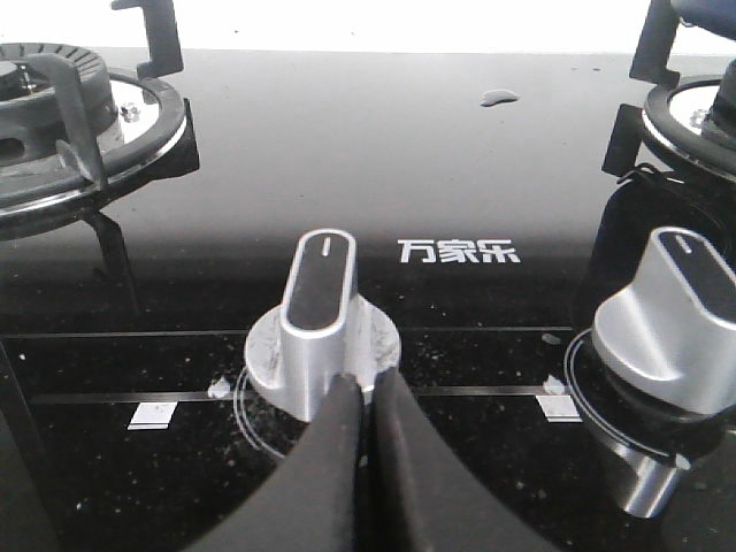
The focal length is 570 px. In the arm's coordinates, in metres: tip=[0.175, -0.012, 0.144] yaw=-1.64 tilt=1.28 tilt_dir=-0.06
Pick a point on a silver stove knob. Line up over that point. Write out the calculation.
Silver stove knob: pixel (320, 316)
Spot straight below the gripper: (365, 523)
Error right in the image ≈ -0.011 m
Error up in the image ≈ 0.023 m
Image right, in the arm's axes = (cos(yaw), sin(yaw)) = (cos(-1.64), sin(-1.64)) = (-0.069, -0.998)
Image up, in the arm's axes = (-sin(yaw), cos(yaw)) = (0.998, -0.069)
Move = error right × image right + error up × image up = -0.011 × (-0.069, -0.998) + 0.023 × (0.998, -0.069) = (0.024, 0.009) m
Goal = tip + move = (0.175, -0.012) + (0.024, 0.009) = (0.199, -0.003) m
Distance to move = √(0.024² + 0.009²) = 0.026 m
Lined up before the move (within 0.02 m)? 0.026 ≥ 0.02, so no
